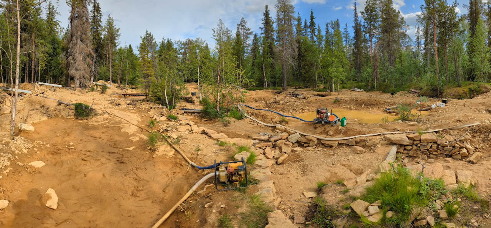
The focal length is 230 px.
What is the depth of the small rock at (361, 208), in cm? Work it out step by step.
Edge pixels: (350, 204), (369, 204)
Physical span ≈ 36.7 cm
Span in pixels = 369 - 350 = 19 px
Distance = focal length · physical span / span in pixels = 230 · 36.7 / 19 = 444.3 cm
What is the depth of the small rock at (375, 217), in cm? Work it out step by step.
Edge pixels: (367, 220), (383, 214)
Physical span ≈ 28.7 cm
Span in pixels = √((383 - 367)² + (220 - 214)²) = 17 px
Distance = focal length · physical span / span in pixels = 230 · 28.7 / 17 = 388.3 cm
